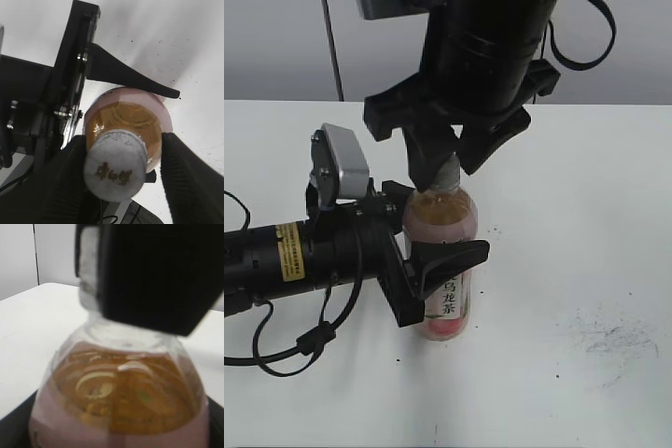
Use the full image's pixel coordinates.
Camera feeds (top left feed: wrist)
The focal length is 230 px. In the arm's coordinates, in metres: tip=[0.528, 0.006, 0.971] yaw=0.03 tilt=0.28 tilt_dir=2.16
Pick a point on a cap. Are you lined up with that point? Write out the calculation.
Cap: at (114, 171)
Where the gripper would land: (124, 151)
Gap right in the image: about -0.001 m
Gap up in the image: about 0.000 m
Image right, in the arm's axes = (cos(yaw), sin(yaw)) = (cos(0.03), sin(0.03)) = (1.000, 0.030)
Image up, in the arm's axes = (-sin(yaw), cos(yaw)) = (-0.030, 1.000)
Move = gap right * image right + gap up * image up = -0.001 * (1.000, 0.030) + 0.000 * (-0.030, 1.000) = (-0.001, 0.000) m
Goal = tip + move = (0.528, 0.006) + (-0.001, 0.000) = (0.527, 0.006) m
Length of the move = sqrt((-0.001)^2 + 0.000^2) = 0.001 m
Lined up (within 0.02 m)? 0.001 < 0.02, so yes
